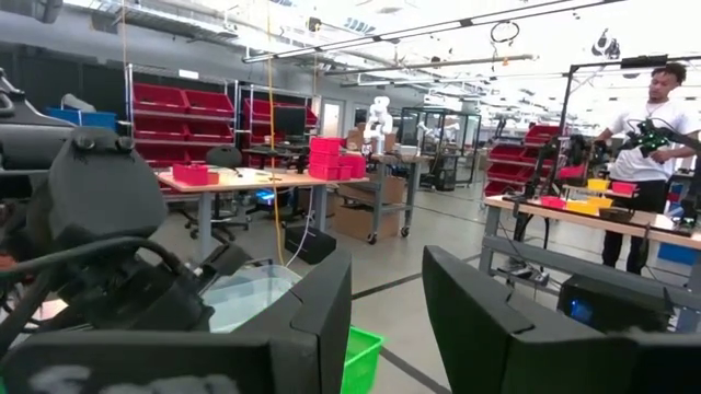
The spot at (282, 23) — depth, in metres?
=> 4.852 m.
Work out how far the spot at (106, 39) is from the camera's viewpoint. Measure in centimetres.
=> 445.7 cm.
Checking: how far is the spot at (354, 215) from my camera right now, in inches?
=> 147.0 in.
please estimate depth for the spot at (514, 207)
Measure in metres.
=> 2.366 m.
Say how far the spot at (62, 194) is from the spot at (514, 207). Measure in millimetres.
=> 2503 mm.
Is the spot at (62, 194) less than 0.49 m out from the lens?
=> Yes.
